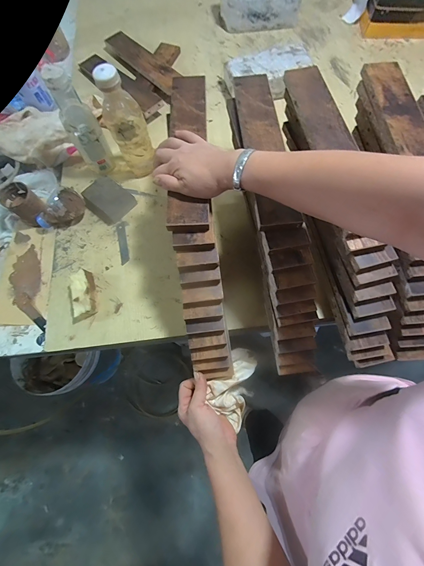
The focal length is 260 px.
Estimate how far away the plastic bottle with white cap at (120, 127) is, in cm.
51.5
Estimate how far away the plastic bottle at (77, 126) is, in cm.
52.4
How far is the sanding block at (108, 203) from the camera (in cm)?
56.7
